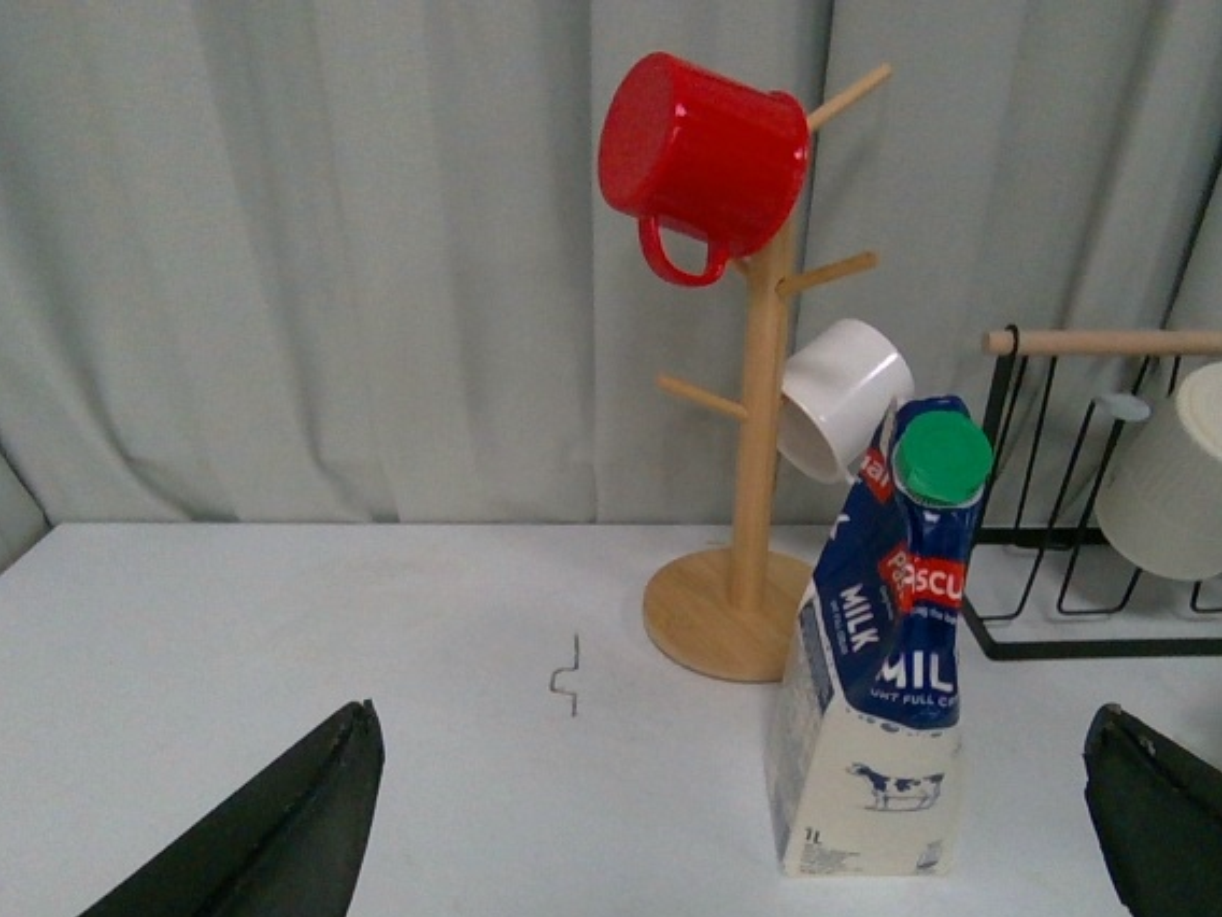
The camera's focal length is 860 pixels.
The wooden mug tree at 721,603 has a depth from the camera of 0.528 metres.
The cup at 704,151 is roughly 0.087 metres across.
